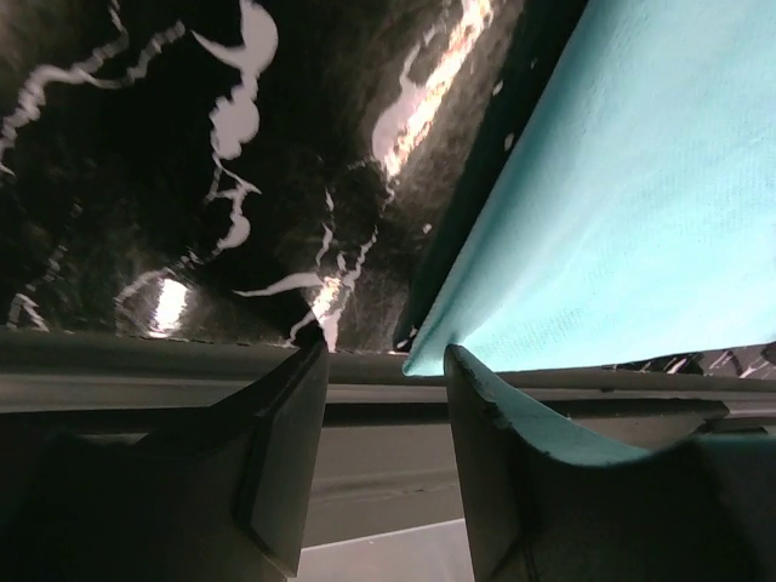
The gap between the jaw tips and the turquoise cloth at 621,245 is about 0.084 m.
